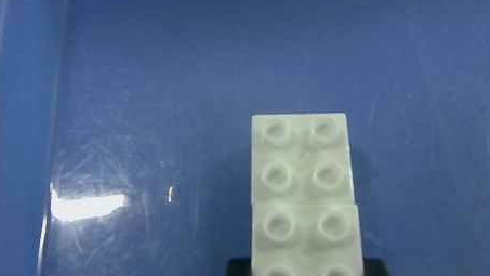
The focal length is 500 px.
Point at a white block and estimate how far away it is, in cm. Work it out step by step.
Pixel: (306, 218)
Edge pixels: (252, 220), (358, 220)
Apparent span = 358 - 252 = 106 px
Real span ≈ 3.1 cm
Depth = focal length × real span / apparent span = 500 × 3.1 / 106 = 14.6 cm
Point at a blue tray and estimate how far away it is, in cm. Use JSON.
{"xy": [8, 120], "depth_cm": 17.1}
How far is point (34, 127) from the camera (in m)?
0.184
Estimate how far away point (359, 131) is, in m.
0.190
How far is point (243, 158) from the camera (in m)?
0.184
